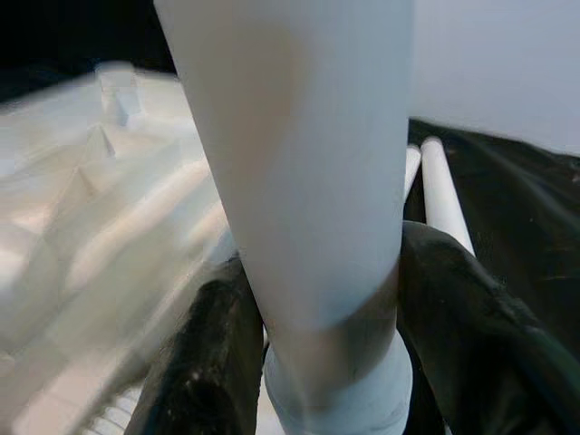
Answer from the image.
- For this image, is the spot at pixel (227, 271) less than 10 cm away from the camera? Format: JSON
- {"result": true}
- Is it the spot at pixel (400, 359) or the spot at pixel (203, 134) that's farther from the camera? Format: JSON
- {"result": "spot at pixel (400, 359)"}
- Quick one: depth of the spot at pixel (343, 242) in cm? Format: JSON
- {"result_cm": 6.2}
- Give me the depth of the spot at pixel (317, 285). Measure in cm. Format: JSON
- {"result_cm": 6.5}
- The spot at pixel (301, 389) from the spot at pixel (317, 285), distance in cm? Format: JSON
- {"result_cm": 3.3}
